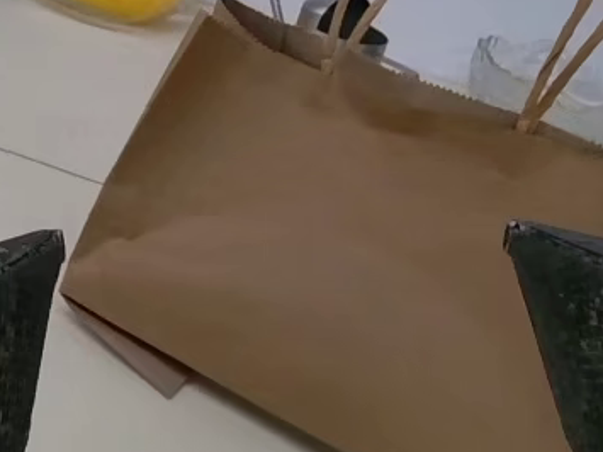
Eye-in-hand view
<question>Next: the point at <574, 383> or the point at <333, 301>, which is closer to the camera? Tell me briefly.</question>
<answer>The closer one is the point at <574, 383>.</answer>
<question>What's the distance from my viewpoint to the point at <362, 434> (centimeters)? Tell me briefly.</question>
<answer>Its depth is about 24.2 cm.</answer>
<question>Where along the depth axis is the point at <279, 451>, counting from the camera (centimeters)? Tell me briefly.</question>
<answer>Roughly 25.2 cm.</answer>
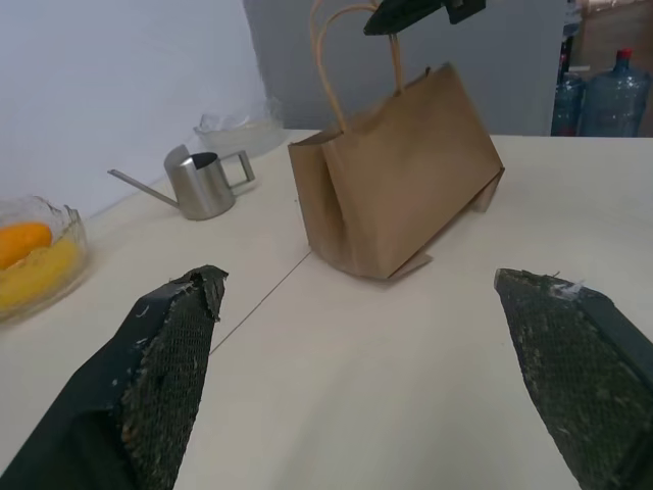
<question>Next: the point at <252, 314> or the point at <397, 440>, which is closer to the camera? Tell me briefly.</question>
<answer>The closer one is the point at <397, 440>.</answer>
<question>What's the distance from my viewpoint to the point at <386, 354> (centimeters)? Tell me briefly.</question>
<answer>Its depth is about 29.1 cm.</answer>
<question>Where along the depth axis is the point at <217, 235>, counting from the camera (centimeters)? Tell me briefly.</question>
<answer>Roughly 50.0 cm.</answer>
